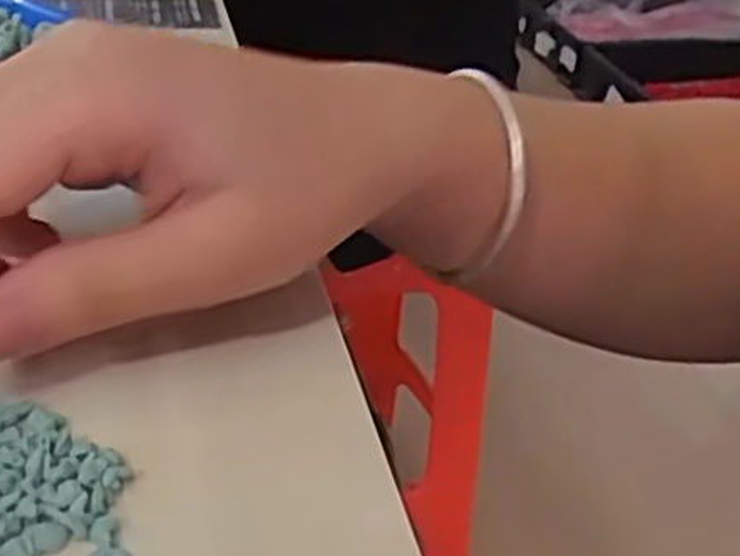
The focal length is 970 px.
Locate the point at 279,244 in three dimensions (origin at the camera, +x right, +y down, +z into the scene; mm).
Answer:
(-21, -7, 217)

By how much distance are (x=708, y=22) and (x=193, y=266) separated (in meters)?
2.584

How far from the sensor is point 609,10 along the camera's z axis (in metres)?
2.704

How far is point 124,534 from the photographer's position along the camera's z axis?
17.8cm

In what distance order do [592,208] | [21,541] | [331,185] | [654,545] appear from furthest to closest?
[654,545] > [592,208] > [331,185] > [21,541]

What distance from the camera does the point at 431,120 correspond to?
25.6 centimetres

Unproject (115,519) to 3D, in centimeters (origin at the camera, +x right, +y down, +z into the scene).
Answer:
(-4.9, 4.7, 17.9)

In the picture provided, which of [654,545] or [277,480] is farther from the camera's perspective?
[654,545]

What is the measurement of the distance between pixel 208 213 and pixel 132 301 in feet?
0.081

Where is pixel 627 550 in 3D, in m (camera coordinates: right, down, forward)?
(0.301, 0.329, 1.214)

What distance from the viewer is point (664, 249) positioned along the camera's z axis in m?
0.318

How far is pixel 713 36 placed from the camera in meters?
2.539

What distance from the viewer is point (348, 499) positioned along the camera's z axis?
19.7cm

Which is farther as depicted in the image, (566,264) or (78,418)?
(566,264)

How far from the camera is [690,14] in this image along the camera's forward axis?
2.638m

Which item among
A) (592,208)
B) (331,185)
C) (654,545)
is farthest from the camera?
(654,545)

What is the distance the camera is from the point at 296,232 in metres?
0.219

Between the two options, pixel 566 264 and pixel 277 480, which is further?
pixel 566 264

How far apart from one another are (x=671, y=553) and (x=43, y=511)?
1.140m

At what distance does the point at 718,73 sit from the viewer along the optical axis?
8.039ft

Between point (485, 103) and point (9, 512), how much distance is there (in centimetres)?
16.8

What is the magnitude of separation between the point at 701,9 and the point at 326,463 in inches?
104.71
